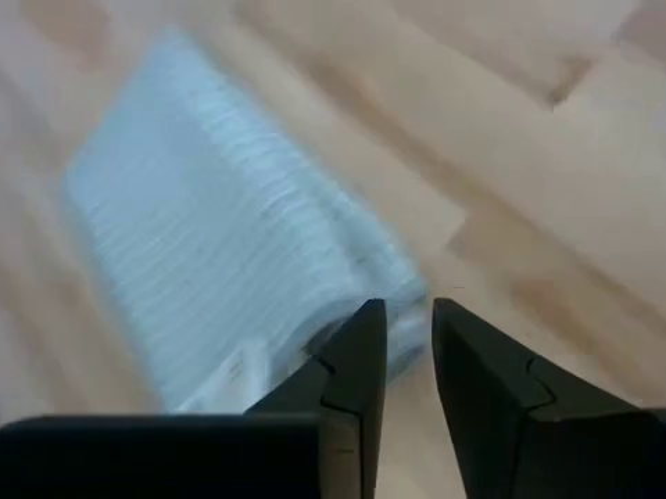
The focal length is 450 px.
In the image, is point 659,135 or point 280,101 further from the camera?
point 280,101

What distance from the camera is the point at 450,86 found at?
0.159m

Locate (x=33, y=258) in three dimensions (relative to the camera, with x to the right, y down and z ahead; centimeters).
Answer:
(-19.3, 0.6, 30.9)

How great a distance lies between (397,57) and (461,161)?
0.163ft

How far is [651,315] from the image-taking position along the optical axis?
0.405 ft

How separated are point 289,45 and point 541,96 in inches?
4.41

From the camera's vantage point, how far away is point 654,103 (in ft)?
0.408

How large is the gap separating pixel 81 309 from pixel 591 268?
0.272 meters

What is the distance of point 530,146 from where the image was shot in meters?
0.143

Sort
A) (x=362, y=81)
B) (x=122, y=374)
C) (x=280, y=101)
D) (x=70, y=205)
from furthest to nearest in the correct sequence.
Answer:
(x=70, y=205) → (x=122, y=374) → (x=280, y=101) → (x=362, y=81)

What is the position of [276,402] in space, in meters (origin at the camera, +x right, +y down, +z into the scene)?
(-0.007, 0.021, 0.061)

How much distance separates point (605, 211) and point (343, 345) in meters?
0.101

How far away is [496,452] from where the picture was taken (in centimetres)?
6.7

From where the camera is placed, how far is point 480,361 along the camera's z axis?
7.2 centimetres

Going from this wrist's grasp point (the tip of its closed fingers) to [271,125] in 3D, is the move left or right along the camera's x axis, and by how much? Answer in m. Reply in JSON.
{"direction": "left", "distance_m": 0.047}

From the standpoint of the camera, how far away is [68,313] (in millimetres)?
285

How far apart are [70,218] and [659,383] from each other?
30.9 centimetres

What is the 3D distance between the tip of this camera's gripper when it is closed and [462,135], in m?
0.081

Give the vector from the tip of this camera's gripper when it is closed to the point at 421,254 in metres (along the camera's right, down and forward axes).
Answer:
(0.012, -0.017, 0.056)

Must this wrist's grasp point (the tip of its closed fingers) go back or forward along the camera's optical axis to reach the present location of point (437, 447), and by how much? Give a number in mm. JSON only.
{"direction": "forward", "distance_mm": 50}

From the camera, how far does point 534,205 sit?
0.467ft

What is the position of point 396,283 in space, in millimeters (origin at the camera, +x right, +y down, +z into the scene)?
(22, 12, 155)

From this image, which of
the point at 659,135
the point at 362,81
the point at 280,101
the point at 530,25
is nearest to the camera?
the point at 659,135

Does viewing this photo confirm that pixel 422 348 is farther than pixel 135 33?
No

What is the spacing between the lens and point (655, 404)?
122mm
